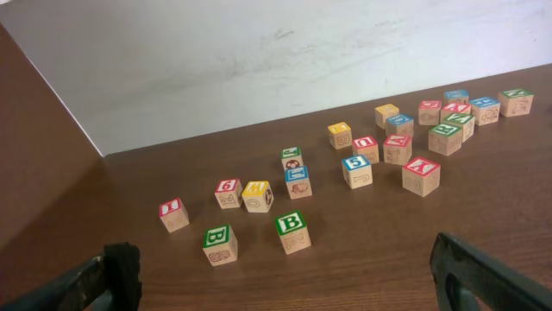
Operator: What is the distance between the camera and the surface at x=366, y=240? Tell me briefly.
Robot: The camera is 29.7 cm from the surface at x=366, y=240.
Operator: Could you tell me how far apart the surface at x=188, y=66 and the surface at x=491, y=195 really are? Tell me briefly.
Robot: About 55.5 cm, straight-line.
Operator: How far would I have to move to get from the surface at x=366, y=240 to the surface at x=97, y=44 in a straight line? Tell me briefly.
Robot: Roughly 62.8 cm in a straight line.
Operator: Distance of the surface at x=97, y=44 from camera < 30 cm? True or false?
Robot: false
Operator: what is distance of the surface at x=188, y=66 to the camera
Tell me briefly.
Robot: The depth is 58.4 cm.
